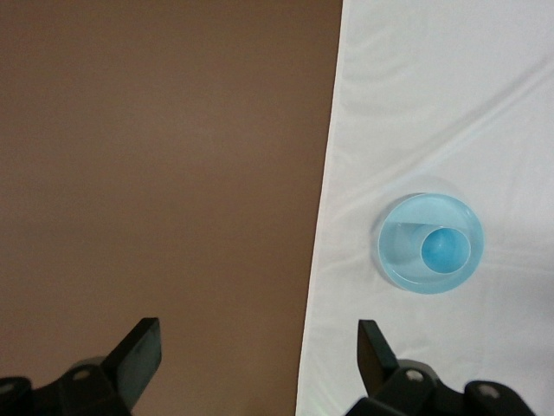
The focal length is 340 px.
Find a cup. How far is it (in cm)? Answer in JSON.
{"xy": [445, 250], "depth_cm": 55.3}
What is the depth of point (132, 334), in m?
0.13
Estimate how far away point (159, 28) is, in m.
0.60
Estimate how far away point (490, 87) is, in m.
0.57
